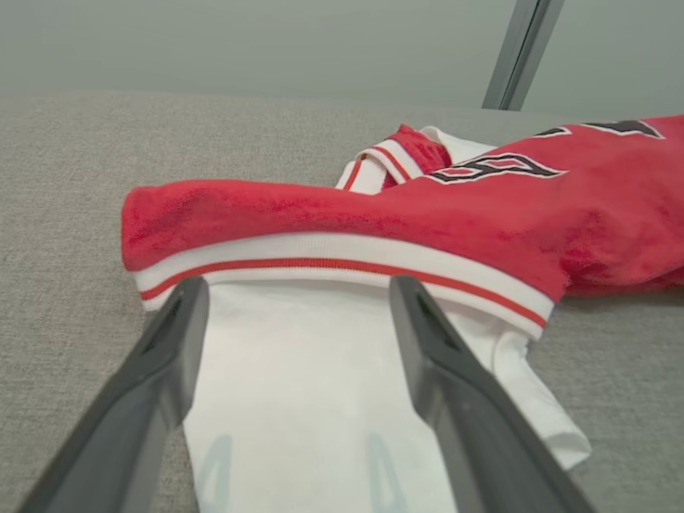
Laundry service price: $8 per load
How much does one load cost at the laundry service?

One load costs $8.

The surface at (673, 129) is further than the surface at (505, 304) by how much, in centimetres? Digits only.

7.4

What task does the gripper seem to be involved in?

Handling or folding clothes

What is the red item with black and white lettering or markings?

It is a piece of clothing, which looks like a sports-style garment.

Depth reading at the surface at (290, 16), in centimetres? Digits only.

58.4

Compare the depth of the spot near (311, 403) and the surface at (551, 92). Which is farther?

surface at (551, 92)

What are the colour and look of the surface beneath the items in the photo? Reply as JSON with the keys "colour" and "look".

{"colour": "grey", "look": "speckled, fabric-like"}

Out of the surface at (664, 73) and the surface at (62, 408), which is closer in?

surface at (62, 408)

